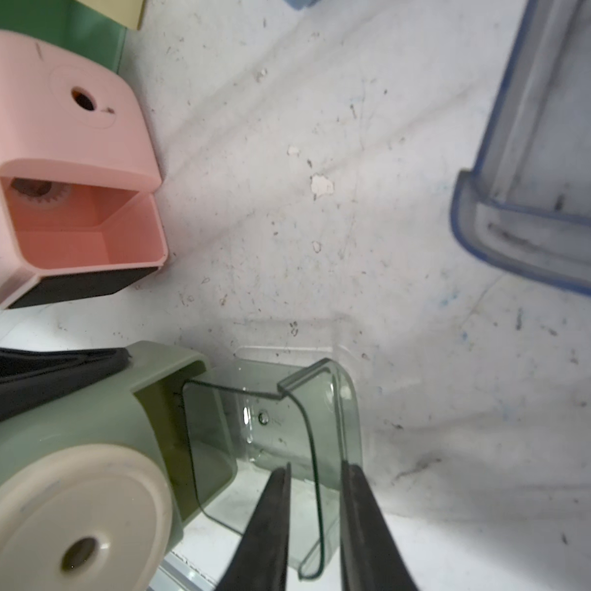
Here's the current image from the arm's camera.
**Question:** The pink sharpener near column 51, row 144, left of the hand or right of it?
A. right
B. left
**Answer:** B

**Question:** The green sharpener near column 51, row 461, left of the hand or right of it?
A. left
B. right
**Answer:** A

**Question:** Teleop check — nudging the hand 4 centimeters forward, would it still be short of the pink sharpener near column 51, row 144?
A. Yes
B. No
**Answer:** A

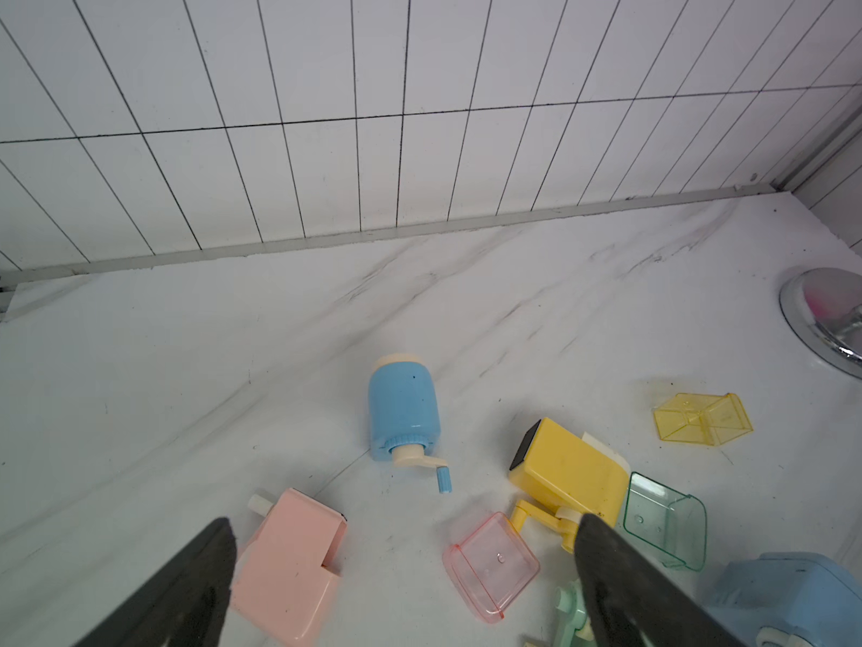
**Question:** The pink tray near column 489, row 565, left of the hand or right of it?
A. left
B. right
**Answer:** B

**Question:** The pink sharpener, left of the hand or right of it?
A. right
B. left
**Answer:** B

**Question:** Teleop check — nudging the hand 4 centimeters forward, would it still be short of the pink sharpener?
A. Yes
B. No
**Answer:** A

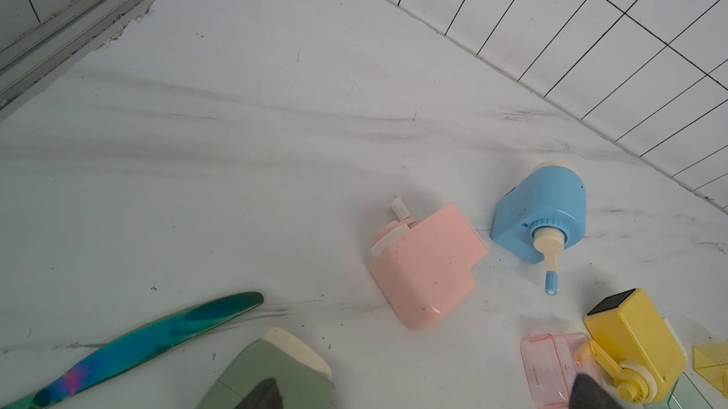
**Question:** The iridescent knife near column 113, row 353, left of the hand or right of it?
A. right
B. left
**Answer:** B

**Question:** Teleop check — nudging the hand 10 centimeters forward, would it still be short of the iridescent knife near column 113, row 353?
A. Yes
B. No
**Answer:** B

